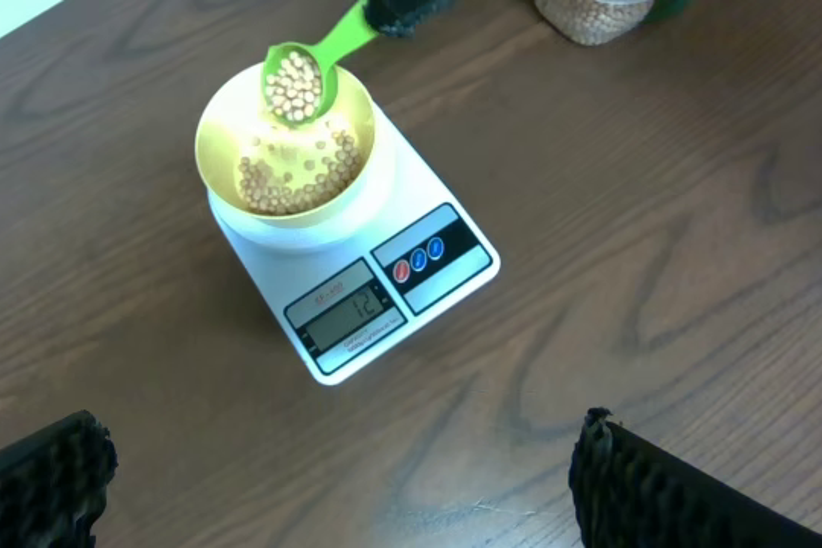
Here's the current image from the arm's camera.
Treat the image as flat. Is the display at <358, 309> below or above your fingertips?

above

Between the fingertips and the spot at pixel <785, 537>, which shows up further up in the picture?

the fingertips

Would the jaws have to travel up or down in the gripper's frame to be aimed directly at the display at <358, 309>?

down

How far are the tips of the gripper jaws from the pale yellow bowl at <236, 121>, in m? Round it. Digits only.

0.30

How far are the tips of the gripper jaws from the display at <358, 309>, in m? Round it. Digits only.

0.24

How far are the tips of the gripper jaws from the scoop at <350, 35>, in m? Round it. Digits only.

0.23

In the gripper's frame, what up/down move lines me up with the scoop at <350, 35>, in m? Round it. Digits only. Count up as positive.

0.07

